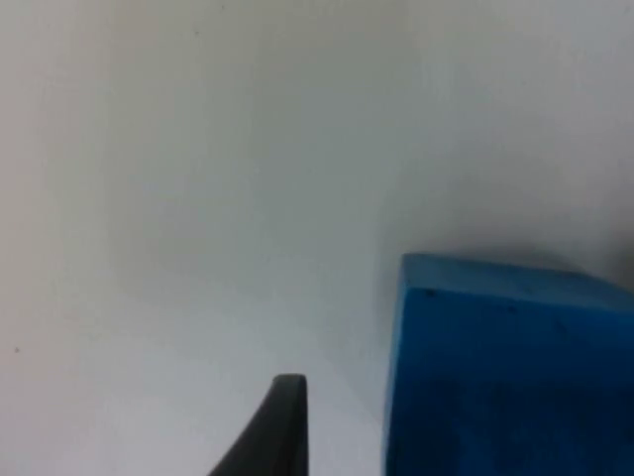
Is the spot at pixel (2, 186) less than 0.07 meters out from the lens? No
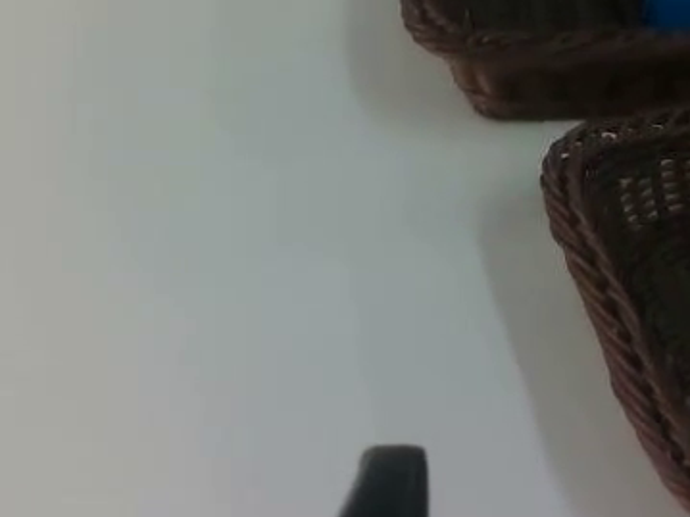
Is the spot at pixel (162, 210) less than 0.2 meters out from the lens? No
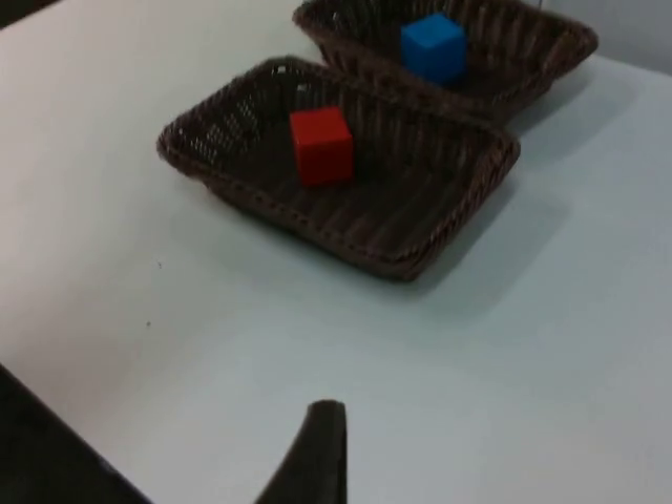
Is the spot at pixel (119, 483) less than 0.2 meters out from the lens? No
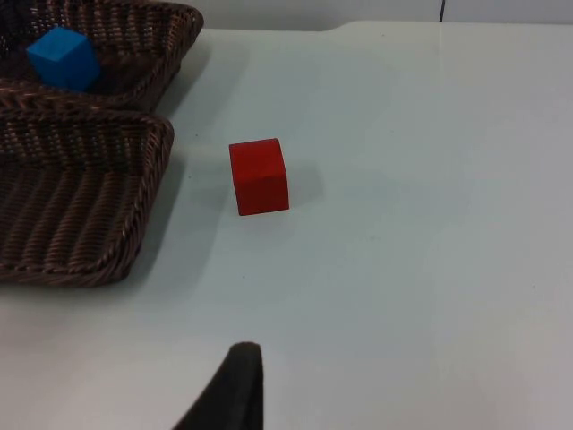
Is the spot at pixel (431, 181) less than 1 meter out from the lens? Yes
